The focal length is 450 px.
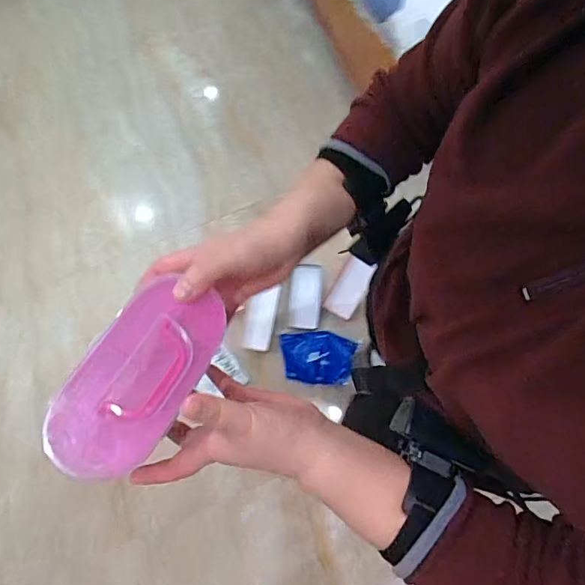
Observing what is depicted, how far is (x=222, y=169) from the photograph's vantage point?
1.541 meters

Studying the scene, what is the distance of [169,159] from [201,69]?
0.525 metres

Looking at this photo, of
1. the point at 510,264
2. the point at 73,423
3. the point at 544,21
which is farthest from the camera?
the point at 73,423

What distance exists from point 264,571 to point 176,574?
0.816 ft

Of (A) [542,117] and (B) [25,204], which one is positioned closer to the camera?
(A) [542,117]

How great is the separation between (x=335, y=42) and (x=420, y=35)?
1.207 ft

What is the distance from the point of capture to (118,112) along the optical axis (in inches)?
62.93

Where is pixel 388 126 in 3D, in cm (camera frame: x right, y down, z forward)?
(8.6, -14.9, 38.3)

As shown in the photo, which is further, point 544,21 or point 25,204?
point 25,204

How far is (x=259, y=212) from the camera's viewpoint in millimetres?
1531

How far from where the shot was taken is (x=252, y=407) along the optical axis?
12.39 inches

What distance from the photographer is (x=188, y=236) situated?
1.519 m

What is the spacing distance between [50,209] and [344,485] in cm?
163.9

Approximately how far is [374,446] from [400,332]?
6.14 inches

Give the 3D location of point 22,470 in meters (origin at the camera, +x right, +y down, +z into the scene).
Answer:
(-0.819, 0.533, 1.454)

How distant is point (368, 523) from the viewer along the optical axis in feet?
1.015

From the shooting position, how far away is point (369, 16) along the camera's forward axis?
3.350 feet

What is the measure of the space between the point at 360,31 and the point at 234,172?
60.9 centimetres

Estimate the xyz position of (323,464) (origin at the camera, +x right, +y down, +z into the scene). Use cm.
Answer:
(2.1, 11.3, 31.1)

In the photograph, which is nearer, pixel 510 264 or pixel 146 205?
pixel 510 264

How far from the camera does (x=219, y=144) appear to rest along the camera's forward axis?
159.6 centimetres

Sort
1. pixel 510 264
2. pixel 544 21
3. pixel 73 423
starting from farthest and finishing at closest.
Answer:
pixel 73 423 > pixel 510 264 > pixel 544 21

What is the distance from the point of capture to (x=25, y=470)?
1455mm
